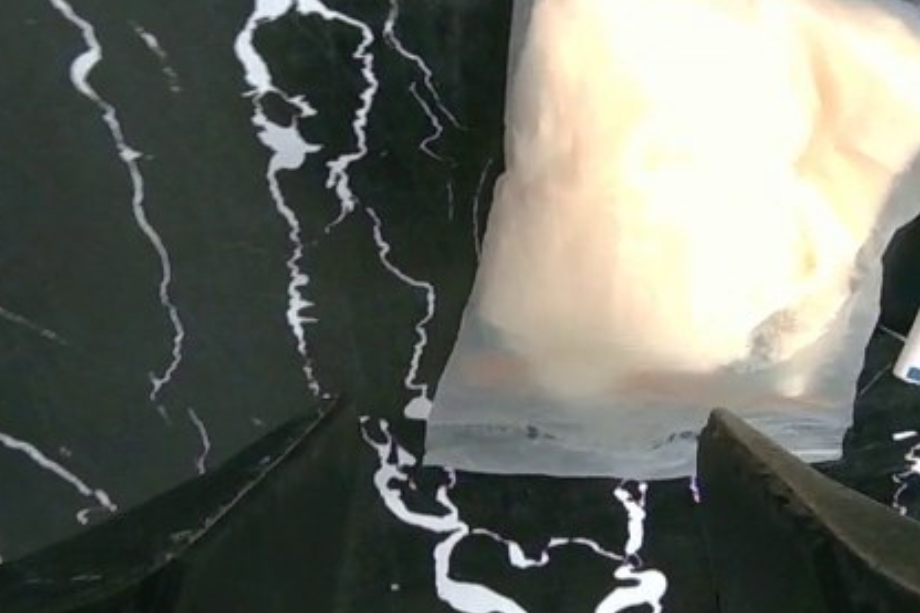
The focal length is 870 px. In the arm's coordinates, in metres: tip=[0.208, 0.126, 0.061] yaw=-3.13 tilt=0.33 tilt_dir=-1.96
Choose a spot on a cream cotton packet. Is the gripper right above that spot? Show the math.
Cream cotton packet: at (706, 255)
Spot straight below the gripper: (510, 346)
Gap right in the image ≈ 0.036 m
Gap up in the image ≈ 0.021 m
Image right, in the arm's axes = (cos(yaw), sin(yaw)) = (cos(-3.13), sin(-3.13)) = (-1.000, -0.012)
Image up, in the arm's axes = (-sin(yaw), cos(yaw)) = (0.012, -1.000)
Move = gap right · image right + gap up · image up = 0.036 · (-1.000, -0.012) + 0.021 · (0.012, -1.000) = (-0.036, -0.021) m
Goal = tip + move = (0.208, 0.126) + (-0.036, -0.021) = (0.172, 0.105) m
Length of the move = √((-0.036)² + (-0.021)²) = 0.042 m
Lined up (within 0.02 m)? 0.042 ≥ 0.02, so no
